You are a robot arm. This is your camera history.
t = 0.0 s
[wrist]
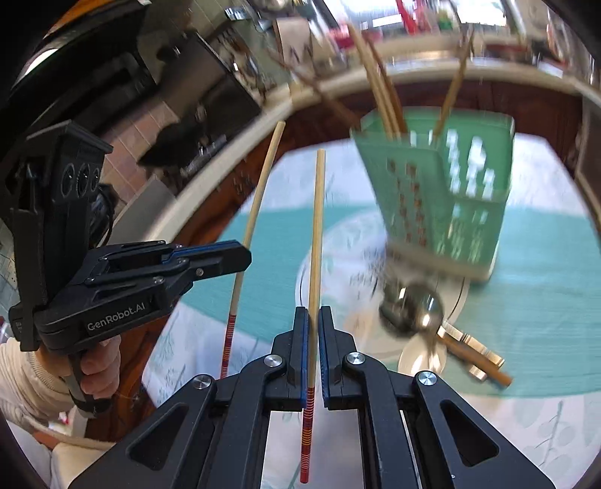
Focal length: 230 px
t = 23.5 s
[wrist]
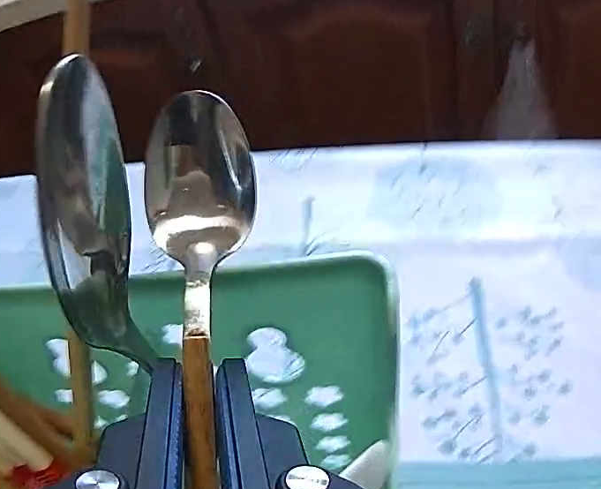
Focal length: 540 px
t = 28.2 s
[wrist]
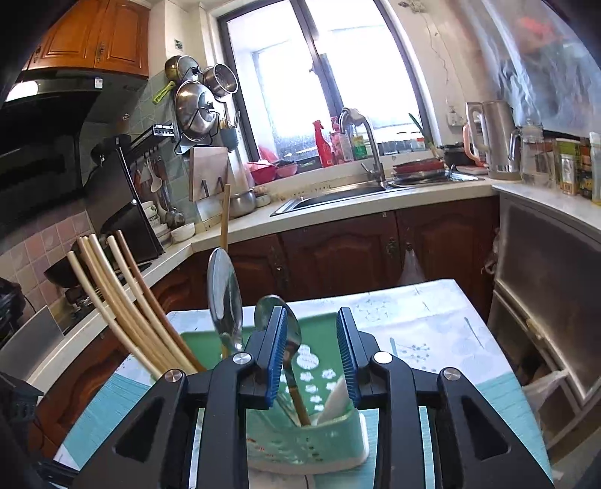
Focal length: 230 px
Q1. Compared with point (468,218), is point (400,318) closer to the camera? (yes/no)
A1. yes

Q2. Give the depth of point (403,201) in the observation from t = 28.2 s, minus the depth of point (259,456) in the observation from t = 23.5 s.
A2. 20.6 in

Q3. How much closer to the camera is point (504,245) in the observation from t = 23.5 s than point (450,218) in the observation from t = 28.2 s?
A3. 13.3 in

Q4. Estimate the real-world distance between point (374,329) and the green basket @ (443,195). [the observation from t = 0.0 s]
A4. about 5.1 in

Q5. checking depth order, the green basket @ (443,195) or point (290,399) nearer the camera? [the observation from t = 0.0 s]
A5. point (290,399)

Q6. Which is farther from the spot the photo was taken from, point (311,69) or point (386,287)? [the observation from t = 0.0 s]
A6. point (311,69)

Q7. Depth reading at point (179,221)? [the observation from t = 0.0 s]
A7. about 17.5 in

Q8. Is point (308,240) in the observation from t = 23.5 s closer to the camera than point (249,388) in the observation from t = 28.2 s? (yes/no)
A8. no

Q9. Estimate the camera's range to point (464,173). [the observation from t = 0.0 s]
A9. about 5.8 in

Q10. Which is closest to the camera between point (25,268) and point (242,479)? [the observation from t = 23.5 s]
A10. point (242,479)

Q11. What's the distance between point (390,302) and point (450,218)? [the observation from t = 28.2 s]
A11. about 18.1 in

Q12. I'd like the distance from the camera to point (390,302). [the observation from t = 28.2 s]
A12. about 13.0 in

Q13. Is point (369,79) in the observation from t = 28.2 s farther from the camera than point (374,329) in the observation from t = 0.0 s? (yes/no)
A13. yes

